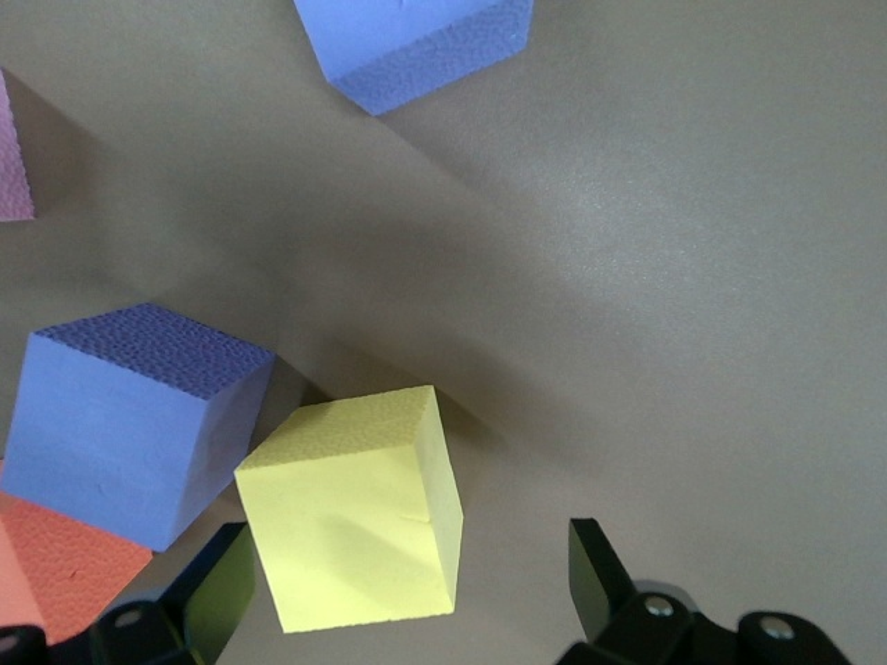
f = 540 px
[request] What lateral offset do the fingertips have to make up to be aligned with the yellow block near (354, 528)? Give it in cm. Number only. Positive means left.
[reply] 2
